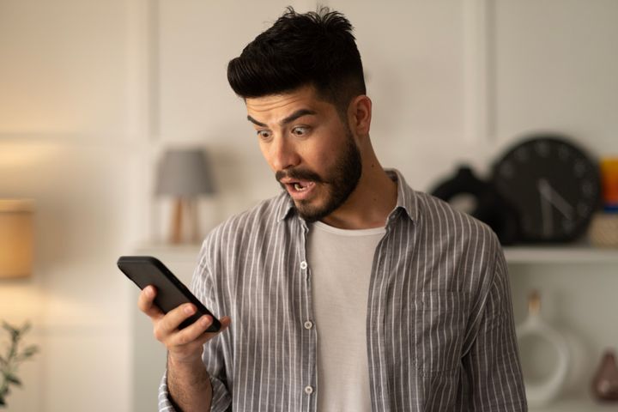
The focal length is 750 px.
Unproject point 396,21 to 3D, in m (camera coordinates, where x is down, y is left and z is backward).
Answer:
(-0.84, -0.40, -3.41)

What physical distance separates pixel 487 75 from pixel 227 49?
1183 millimetres

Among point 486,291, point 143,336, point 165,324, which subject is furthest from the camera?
point 143,336

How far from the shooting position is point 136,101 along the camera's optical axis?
11.3ft

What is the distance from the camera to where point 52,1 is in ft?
11.3

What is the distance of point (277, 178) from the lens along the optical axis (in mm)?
1443

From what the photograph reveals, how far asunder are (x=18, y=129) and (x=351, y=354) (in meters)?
2.48

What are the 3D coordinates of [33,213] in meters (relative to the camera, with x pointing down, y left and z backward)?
(0.03, 1.24, -3.40)

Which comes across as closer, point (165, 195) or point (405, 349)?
point (405, 349)

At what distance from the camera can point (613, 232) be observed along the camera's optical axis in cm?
319

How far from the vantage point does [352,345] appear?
4.92 feet

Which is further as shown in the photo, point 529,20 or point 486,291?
point 529,20

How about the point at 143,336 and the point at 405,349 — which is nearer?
the point at 405,349

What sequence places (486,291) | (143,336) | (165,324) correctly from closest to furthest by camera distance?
(165,324) < (486,291) < (143,336)

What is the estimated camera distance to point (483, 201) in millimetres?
3207

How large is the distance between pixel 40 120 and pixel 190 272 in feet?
3.51

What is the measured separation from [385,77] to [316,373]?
2.15 m

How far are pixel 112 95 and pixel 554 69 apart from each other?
2.02 metres

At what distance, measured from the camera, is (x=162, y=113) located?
3438 mm

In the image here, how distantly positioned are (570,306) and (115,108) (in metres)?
2.27

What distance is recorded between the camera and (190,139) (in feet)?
11.2

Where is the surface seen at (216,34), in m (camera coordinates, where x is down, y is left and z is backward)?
(-0.78, 0.42, -3.41)

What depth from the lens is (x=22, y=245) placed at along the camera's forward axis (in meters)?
3.18
